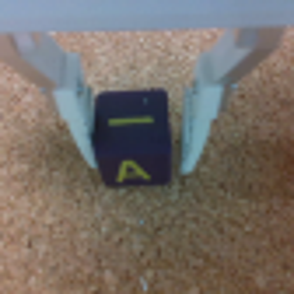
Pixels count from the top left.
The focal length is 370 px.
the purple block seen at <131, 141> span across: 3.3 cm.
